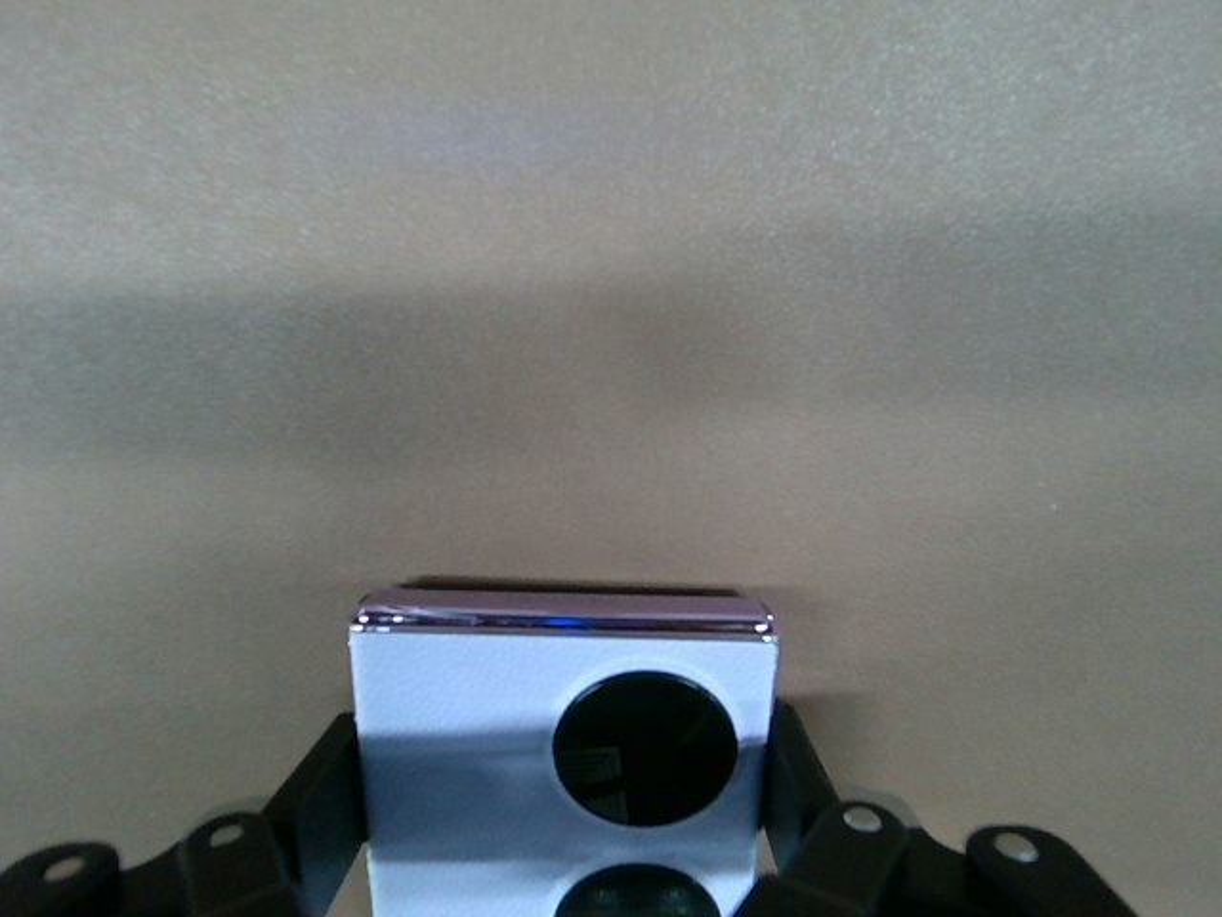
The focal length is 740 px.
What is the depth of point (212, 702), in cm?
14.6
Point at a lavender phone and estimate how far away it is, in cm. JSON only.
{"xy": [564, 734], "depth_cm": 12.6}
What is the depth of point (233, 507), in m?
0.134
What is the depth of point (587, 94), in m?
0.115
